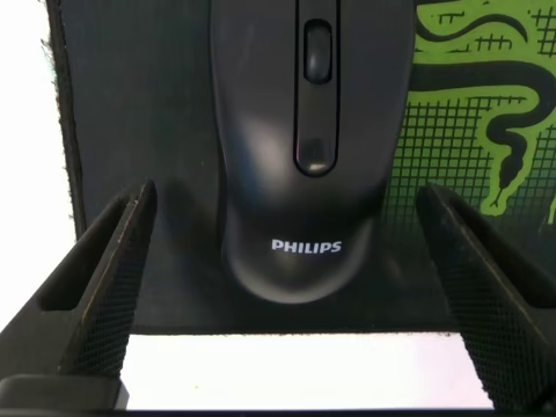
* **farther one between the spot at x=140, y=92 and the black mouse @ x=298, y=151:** The spot at x=140, y=92
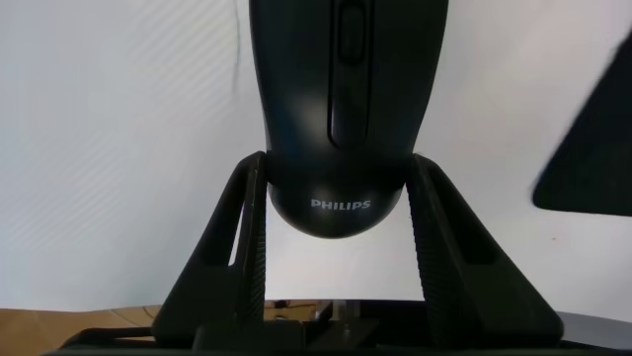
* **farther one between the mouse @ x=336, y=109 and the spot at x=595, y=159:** The spot at x=595, y=159
